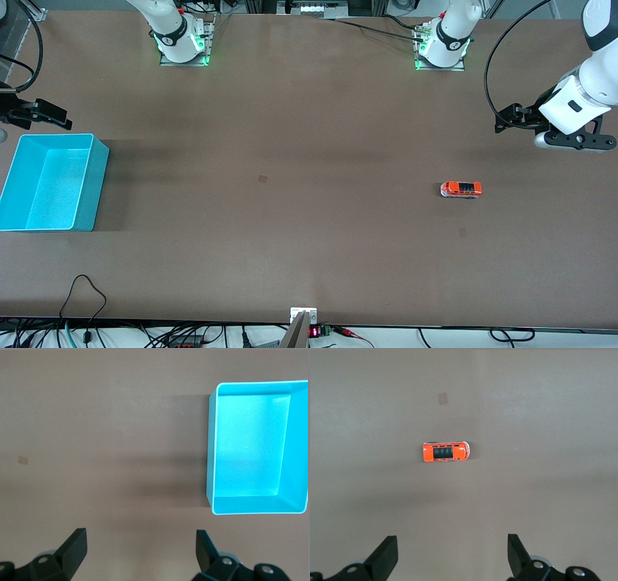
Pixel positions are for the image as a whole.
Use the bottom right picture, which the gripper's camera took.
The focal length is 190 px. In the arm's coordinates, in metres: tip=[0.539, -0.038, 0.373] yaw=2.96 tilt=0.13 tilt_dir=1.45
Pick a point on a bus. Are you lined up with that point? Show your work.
Bus: at (445, 451)
Where the gripper would land: (460, 460)
Gap right in the image ≈ -0.037 m
Gap up in the image ≈ 0.033 m
Image right, in the arm's axes = (cos(yaw), sin(yaw)) = (cos(2.96), sin(2.96)) = (-0.984, 0.181)
Image up, in the arm's axes = (-sin(yaw), cos(yaw)) = (-0.181, -0.984)
Move = gap right × image right + gap up × image up = -0.037 × (-0.984, 0.181) + 0.033 × (-0.181, -0.984) = (0.030, -0.039) m
Target = tip + move = (0.539, -0.038) + (0.030, -0.039) = (0.569, -0.077) m
Length of the move = √(0.030² + (-0.039)²) = 0.049 m
Lined up (within 0.02 m)? 0.049 ≥ 0.02, so no
